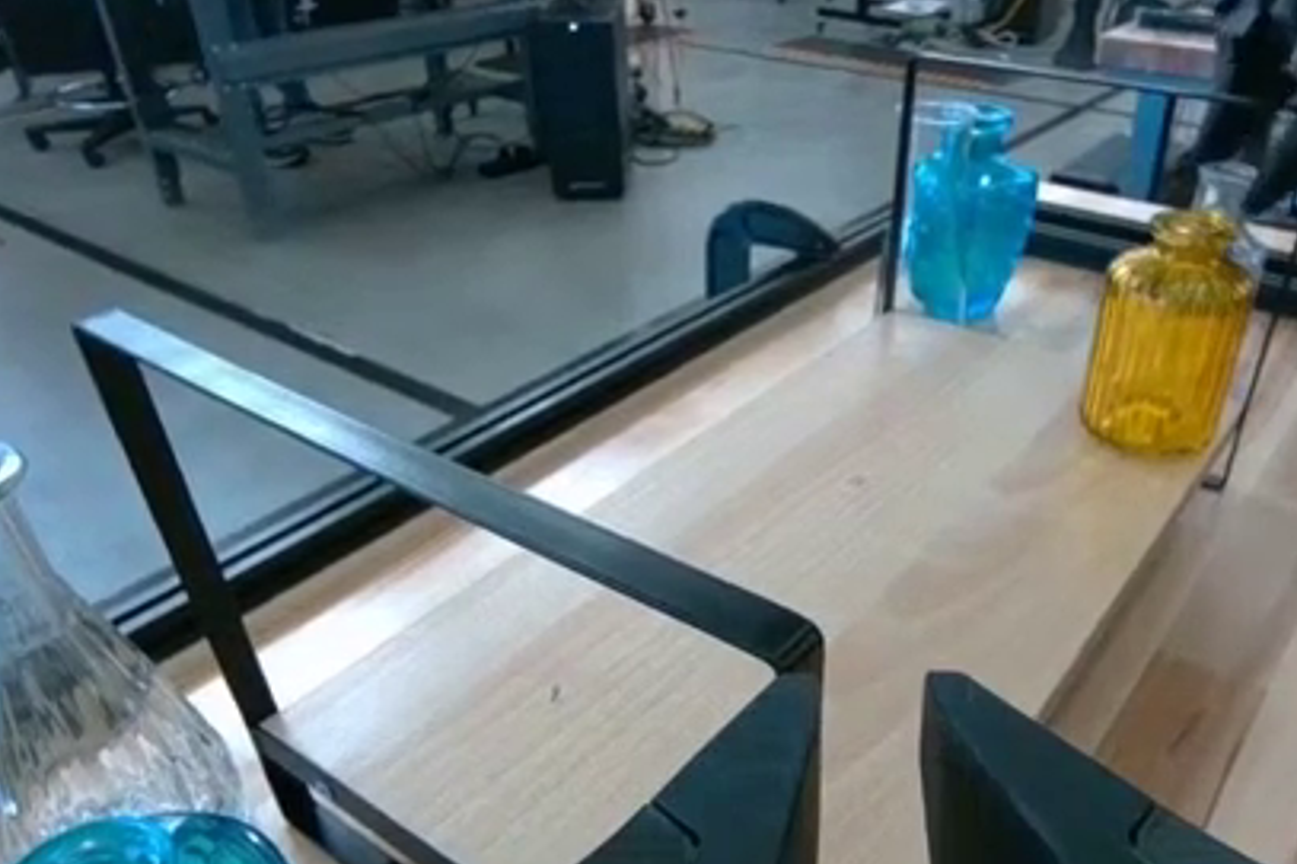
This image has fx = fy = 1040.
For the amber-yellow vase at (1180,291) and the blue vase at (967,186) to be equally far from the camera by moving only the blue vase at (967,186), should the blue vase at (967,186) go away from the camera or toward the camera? toward the camera
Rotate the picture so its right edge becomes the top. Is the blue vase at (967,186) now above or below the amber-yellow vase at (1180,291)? below
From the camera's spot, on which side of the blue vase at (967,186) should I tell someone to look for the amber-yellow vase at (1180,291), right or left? right
